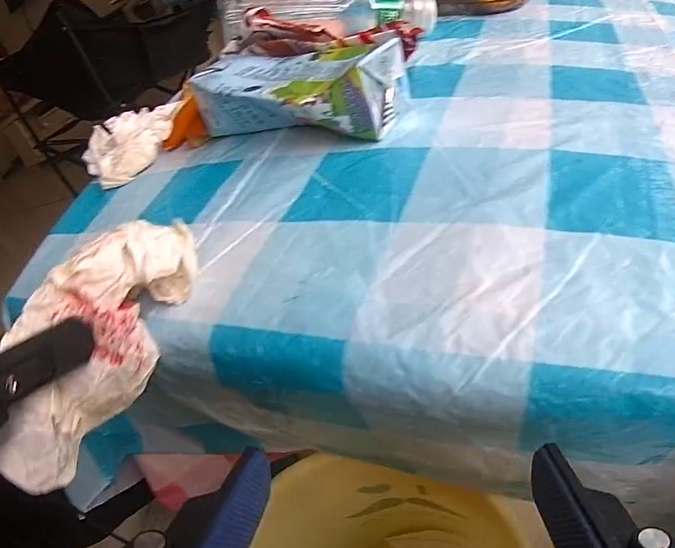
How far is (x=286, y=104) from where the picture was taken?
0.232 m

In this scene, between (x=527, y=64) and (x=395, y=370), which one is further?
(x=527, y=64)

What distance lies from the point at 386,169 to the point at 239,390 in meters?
0.127

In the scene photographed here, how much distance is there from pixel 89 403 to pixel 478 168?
198 millimetres

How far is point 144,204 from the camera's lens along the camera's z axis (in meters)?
0.283

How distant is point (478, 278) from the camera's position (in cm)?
15.4

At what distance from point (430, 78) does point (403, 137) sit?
0.080 meters

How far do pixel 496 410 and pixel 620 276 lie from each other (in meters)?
0.068

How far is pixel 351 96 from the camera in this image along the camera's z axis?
8.55 inches

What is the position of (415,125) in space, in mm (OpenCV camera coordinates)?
(42, -87, 243)

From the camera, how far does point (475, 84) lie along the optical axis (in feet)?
0.859

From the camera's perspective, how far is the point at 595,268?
14.0 centimetres

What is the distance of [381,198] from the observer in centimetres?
20.4

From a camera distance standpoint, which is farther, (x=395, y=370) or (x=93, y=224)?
(x=93, y=224)

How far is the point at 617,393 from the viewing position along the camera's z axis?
10.8 cm

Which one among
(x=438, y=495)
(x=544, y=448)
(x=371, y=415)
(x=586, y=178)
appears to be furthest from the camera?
(x=438, y=495)

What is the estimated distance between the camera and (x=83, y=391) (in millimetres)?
145

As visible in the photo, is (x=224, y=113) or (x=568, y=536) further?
(x=224, y=113)

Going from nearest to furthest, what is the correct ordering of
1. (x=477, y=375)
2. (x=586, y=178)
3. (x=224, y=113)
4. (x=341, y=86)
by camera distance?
(x=477, y=375) → (x=586, y=178) → (x=341, y=86) → (x=224, y=113)

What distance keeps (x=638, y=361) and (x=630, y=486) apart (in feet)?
0.208

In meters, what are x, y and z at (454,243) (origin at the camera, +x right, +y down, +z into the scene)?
(0.045, -0.012, 0.169)

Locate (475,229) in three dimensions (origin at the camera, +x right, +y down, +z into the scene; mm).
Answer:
(55, -19, 171)

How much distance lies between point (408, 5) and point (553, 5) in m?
0.178
